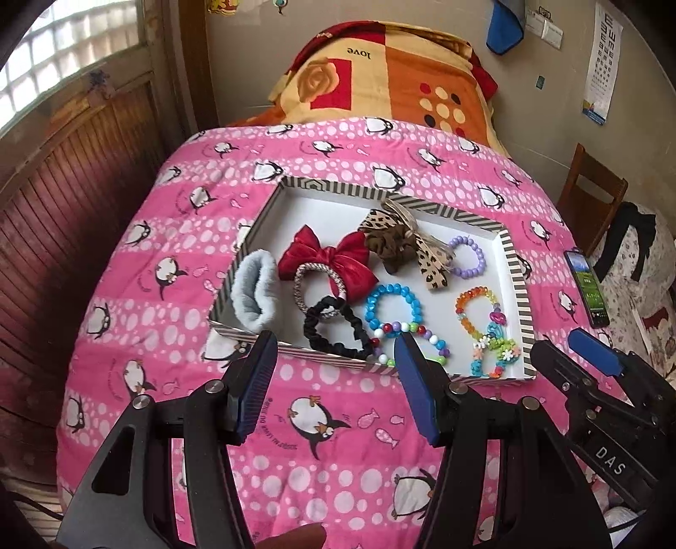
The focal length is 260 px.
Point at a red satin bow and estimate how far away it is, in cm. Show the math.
Location: (348, 258)
Edge pixels: (290, 245), (373, 273)
Apparent size = sqrt((373 - 290)^2 + (273 - 245)^2) = 88 px
True size: about 9.8 cm
Depth = focal length * true size / apparent size = 260 * 9.8 / 88 = 29.0 cm
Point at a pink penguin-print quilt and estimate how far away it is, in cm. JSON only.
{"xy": [362, 477], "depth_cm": 17.5}
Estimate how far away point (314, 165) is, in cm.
39.2
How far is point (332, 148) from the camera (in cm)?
41.8
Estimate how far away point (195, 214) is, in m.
0.332
